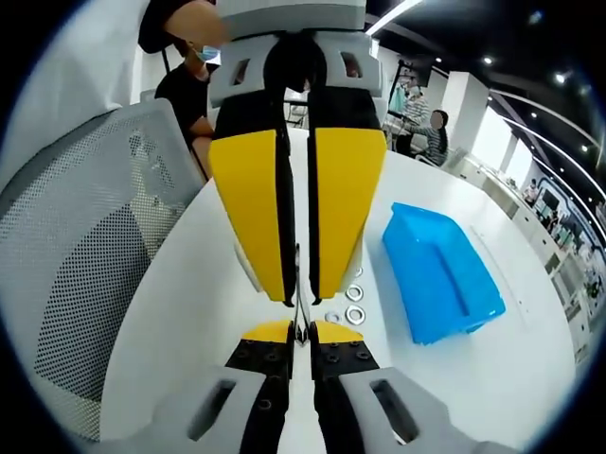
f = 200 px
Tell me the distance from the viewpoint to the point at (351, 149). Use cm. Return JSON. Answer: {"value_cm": 4.9}
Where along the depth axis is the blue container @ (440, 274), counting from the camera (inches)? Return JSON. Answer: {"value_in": 8.6}
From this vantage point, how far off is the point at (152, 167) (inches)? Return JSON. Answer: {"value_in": 8.1}
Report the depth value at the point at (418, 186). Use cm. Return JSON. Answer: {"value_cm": 45.5}
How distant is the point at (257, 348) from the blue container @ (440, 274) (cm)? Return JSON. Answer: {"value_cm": 25.0}
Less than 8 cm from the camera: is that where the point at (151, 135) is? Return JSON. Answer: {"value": false}
